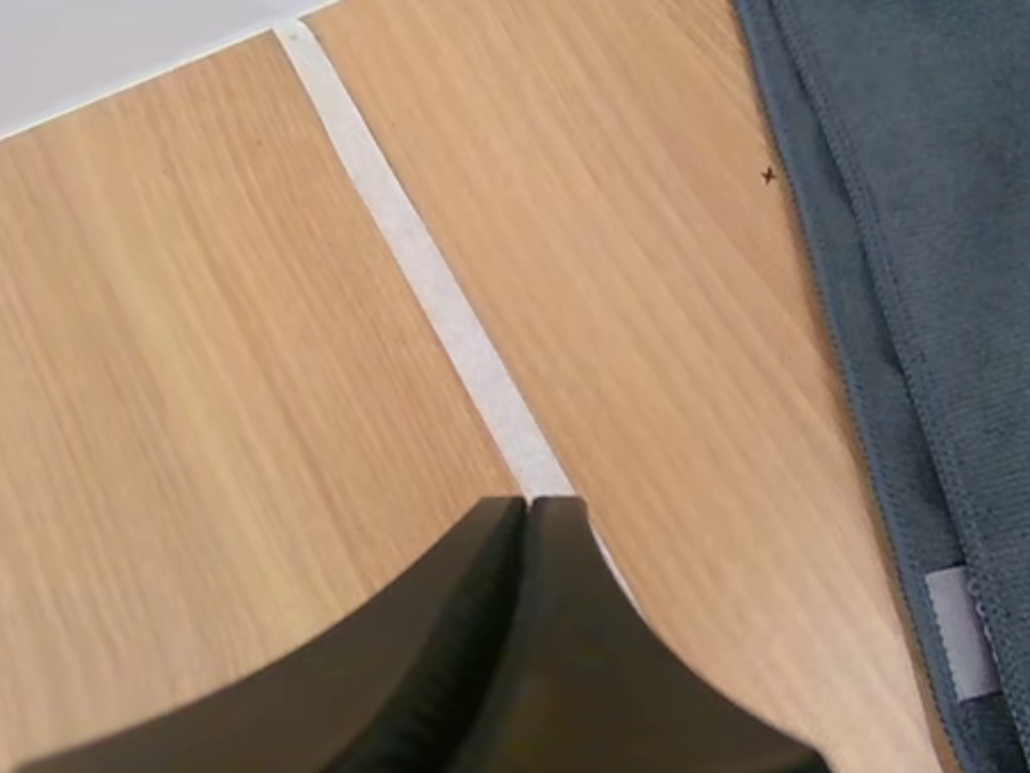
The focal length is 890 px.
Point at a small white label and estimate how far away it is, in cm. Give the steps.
Location: (958, 612)
Edges: (945, 571), (981, 696)
Size in the image = sqrt((981 - 945)^2 + (696 - 571)^2) = 130 px
Physical size: about 3.2 cm
Depth = focal length * physical size / size in the image = 890 * 3.2 / 130 = 21.9 cm
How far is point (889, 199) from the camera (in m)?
0.267
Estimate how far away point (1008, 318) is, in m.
0.258
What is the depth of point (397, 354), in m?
0.243
